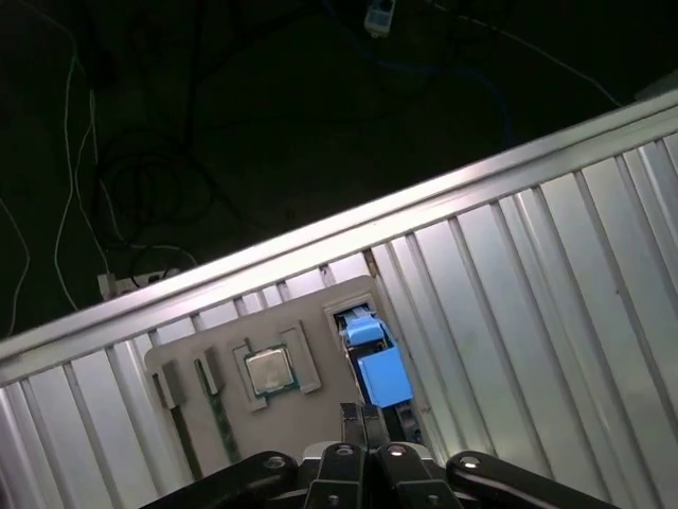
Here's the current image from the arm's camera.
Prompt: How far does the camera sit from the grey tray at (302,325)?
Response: Around 35.3 centimetres

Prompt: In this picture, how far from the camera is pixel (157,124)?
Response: Around 120.0 centimetres

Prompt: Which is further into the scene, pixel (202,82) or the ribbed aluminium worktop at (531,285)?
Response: Pixel (202,82)

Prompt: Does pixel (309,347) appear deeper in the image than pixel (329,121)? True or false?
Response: False

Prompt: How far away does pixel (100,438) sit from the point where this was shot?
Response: Around 35.8 centimetres

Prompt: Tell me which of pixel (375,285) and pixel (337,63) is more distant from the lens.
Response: Pixel (337,63)

